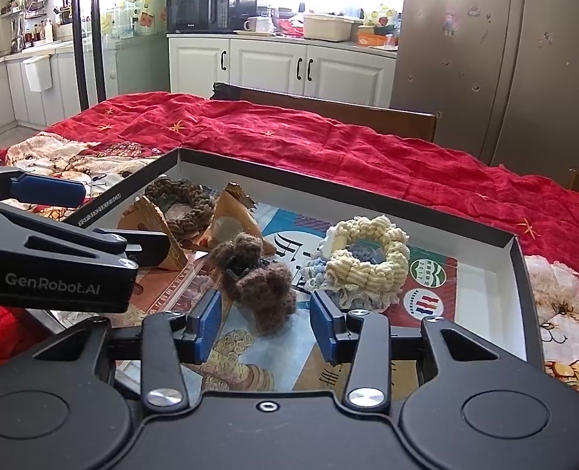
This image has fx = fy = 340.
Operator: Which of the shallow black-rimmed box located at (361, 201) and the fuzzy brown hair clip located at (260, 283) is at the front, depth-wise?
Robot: fuzzy brown hair clip
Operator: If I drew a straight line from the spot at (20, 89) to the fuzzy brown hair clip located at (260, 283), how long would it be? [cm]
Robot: 355.8
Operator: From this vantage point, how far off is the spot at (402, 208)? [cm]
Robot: 26.6
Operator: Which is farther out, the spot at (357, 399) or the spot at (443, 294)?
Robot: spot at (443, 294)
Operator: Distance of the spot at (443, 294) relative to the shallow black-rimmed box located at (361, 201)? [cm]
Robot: 9.9
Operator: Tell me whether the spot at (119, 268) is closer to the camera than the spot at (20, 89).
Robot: Yes
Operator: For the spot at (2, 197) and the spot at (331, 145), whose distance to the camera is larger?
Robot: spot at (331, 145)
